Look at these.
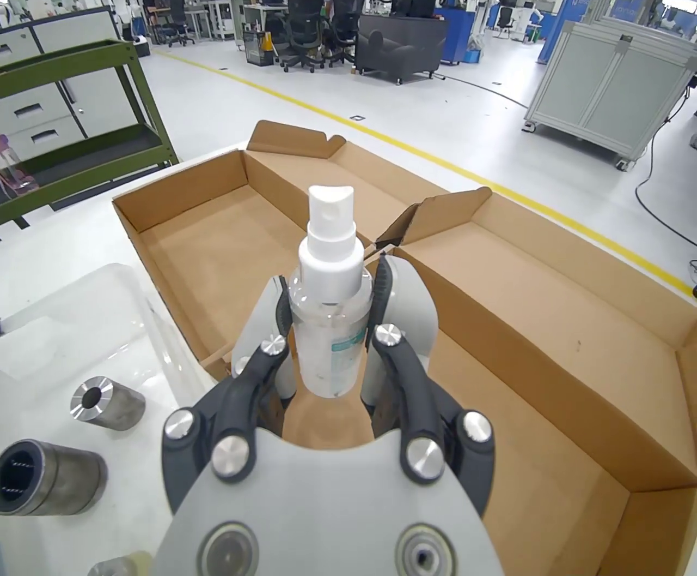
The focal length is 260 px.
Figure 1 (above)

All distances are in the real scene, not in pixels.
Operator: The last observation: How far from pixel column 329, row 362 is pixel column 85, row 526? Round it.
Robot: Straight line: 11 in.
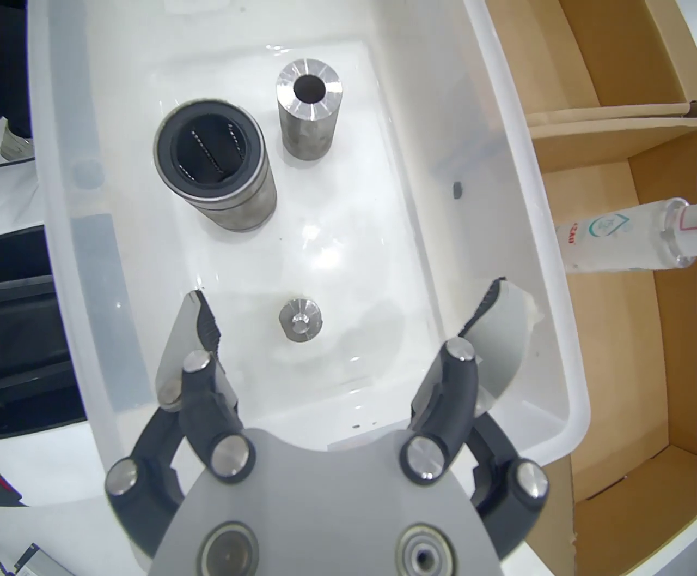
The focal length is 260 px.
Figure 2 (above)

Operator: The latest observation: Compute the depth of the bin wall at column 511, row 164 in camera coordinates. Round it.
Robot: Approximately 4 in.
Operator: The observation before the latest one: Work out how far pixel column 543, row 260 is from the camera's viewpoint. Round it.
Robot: The depth is 14 in.
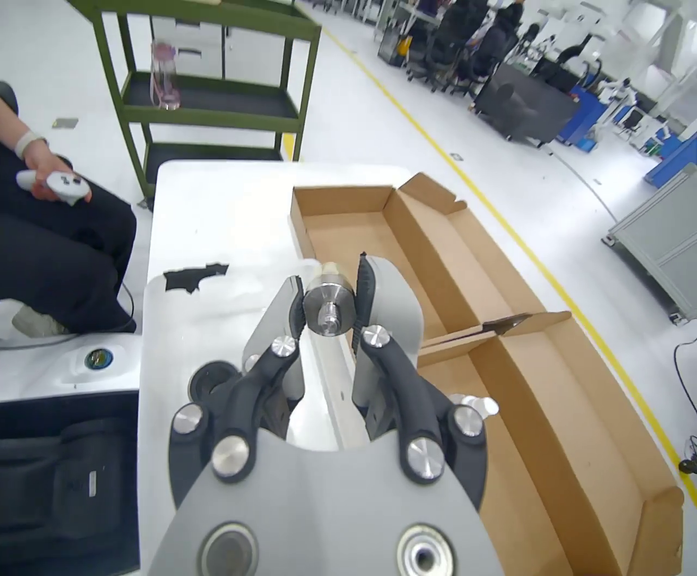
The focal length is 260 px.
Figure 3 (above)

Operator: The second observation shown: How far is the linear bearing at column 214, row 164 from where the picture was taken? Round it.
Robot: 6 in, roughly.
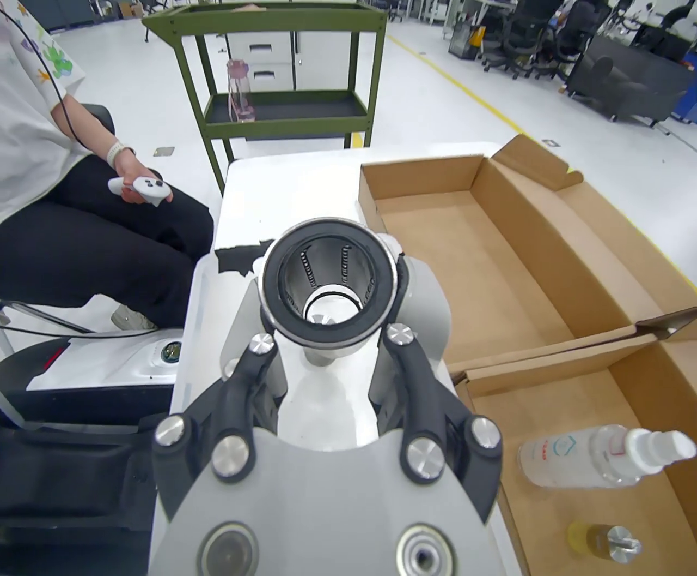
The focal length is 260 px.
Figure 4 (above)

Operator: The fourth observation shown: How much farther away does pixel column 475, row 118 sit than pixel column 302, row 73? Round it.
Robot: Roughly 17 in.
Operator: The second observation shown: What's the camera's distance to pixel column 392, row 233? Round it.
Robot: It's roughly 8 in from the lens.
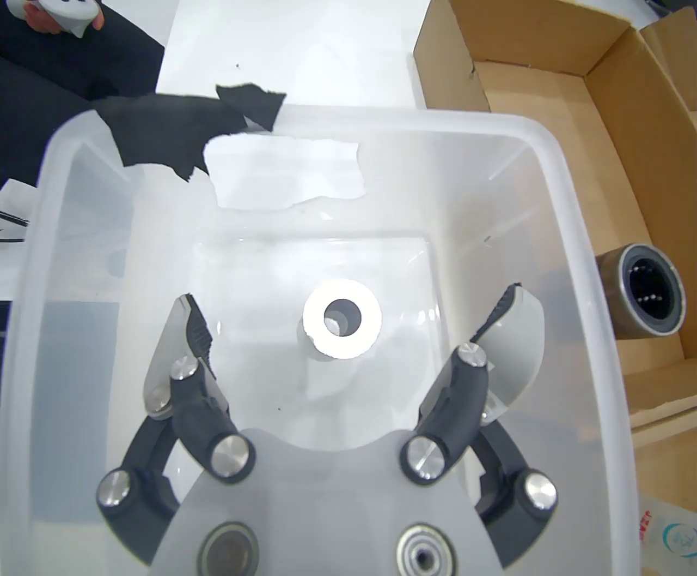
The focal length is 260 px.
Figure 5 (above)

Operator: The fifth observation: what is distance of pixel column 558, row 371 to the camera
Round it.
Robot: The depth is 4 in.
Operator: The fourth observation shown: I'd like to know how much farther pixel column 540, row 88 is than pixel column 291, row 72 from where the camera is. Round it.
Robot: By about 41 in.
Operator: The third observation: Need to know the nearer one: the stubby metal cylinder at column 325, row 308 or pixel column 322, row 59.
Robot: The stubby metal cylinder at column 325, row 308 is closer.
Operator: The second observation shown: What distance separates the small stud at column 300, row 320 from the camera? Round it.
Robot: Around 6 in.
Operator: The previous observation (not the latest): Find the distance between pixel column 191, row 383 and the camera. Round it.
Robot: Approximately 8 in.
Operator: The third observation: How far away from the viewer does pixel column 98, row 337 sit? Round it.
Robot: Roughly 21 in from the viewpoint.
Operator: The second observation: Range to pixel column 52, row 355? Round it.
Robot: 17 in.
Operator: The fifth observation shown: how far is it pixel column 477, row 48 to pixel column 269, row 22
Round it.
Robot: Roughly 8 in.
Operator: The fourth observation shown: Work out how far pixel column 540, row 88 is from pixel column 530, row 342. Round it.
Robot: Best guess: 146 in.
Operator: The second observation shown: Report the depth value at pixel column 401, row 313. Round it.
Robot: It's about 8 in away.
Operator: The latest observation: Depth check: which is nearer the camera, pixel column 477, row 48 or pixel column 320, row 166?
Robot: Pixel column 320, row 166 is nearer.
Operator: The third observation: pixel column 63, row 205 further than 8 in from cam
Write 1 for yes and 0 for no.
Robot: 1
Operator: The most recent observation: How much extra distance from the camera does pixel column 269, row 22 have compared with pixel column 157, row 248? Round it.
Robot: Depth difference is 3 in.
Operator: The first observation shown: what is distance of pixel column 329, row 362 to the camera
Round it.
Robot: Looks like 5 in.
